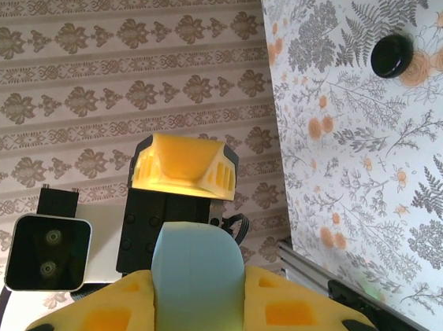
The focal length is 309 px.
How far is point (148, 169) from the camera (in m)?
0.14
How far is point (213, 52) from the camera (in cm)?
74.4
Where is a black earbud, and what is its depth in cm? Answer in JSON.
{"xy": [393, 56], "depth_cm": 34.9}
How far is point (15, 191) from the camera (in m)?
0.68
